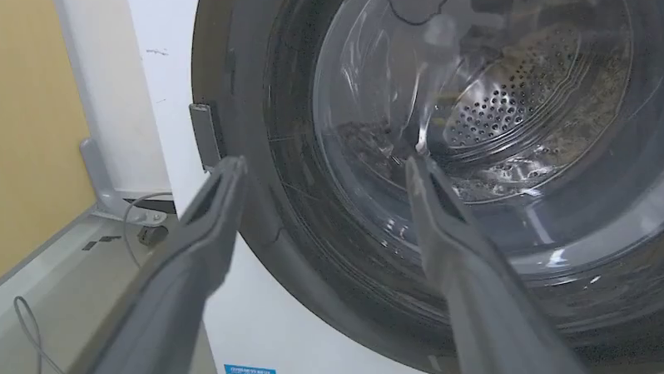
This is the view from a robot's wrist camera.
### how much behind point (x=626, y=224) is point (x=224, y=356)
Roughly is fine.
16 centimeters

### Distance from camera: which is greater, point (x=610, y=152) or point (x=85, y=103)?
point (x=85, y=103)

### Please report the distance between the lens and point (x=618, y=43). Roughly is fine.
32 centimeters

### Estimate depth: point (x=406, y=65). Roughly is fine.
35 centimeters

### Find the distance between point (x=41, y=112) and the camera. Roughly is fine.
87 centimeters

